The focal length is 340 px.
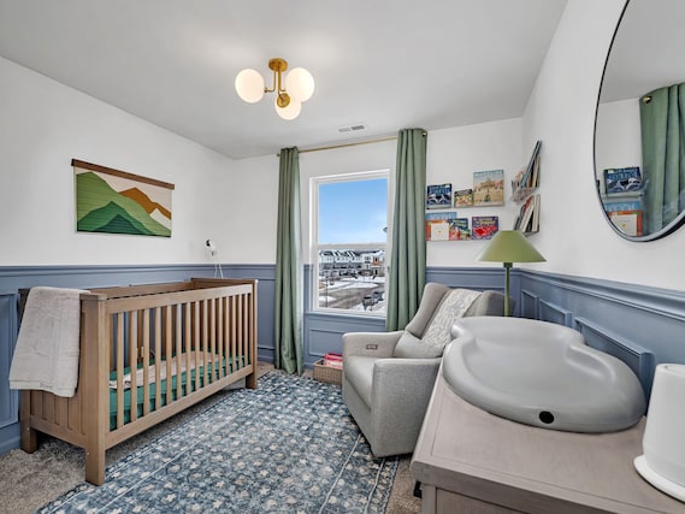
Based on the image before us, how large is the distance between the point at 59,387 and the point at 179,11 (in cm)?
193

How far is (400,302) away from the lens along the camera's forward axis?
295 centimetres

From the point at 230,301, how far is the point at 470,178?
7.34 feet

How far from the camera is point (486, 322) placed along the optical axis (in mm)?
1278

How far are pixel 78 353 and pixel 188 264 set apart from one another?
1.66 meters

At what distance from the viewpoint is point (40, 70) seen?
6.63ft

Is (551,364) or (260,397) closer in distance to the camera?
(551,364)

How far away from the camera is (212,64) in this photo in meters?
1.99

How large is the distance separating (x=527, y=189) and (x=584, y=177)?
98cm

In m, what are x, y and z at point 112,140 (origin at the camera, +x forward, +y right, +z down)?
(2.51, -1.75, -0.89)

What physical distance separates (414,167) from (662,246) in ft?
7.34

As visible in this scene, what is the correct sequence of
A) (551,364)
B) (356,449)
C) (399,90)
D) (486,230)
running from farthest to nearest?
(486,230)
(399,90)
(356,449)
(551,364)

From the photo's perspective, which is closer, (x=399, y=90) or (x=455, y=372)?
(x=455, y=372)

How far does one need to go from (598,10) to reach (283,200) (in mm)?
2625

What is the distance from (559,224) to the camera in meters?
1.71

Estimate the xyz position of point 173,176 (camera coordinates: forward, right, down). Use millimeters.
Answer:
(3066, -1557, -744)

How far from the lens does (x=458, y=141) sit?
2.95 metres

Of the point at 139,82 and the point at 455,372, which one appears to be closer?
the point at 455,372

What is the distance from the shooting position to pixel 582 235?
141cm

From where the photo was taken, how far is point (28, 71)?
2004 mm

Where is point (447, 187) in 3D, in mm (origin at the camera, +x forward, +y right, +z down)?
(2958, 895, -600)

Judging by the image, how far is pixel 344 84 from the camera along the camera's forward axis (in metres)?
2.24

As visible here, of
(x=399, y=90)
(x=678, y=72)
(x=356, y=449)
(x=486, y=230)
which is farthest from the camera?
(x=486, y=230)
